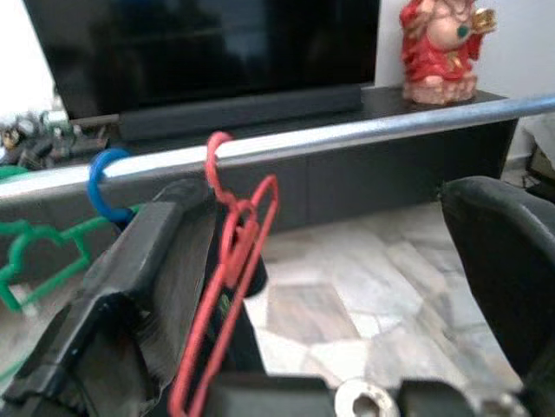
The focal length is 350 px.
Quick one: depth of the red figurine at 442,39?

110.2 centimeters

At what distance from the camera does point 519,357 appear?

6.9 centimeters

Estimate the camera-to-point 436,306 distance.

116.1 centimeters

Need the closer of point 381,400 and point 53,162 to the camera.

point 381,400

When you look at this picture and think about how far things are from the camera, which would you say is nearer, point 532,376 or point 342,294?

point 532,376

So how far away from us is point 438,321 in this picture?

110.6 centimeters

